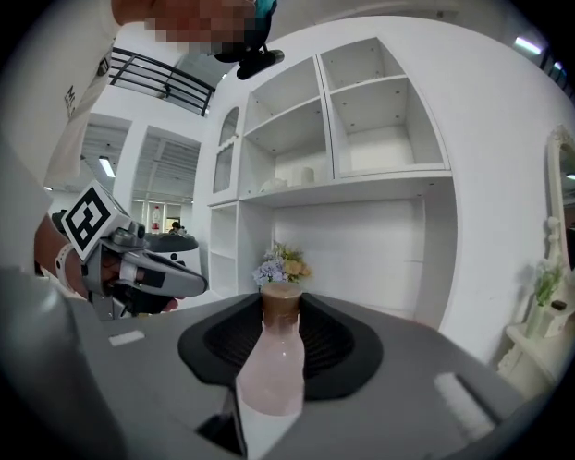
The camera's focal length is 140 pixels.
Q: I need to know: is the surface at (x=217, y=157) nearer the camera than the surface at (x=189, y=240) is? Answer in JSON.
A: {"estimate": true}
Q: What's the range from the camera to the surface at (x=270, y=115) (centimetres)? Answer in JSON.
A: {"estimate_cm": 91.9}
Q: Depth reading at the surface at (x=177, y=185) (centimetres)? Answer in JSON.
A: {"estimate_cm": 364.6}
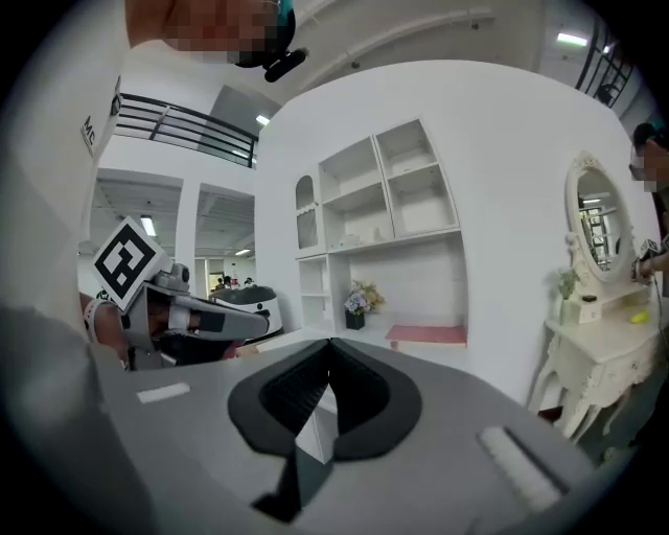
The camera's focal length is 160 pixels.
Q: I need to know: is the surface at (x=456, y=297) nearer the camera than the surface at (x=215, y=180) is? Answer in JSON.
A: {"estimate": true}
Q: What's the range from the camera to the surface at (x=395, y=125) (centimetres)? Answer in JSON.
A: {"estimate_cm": 77.8}
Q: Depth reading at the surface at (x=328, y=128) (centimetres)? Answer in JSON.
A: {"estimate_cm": 140.6}
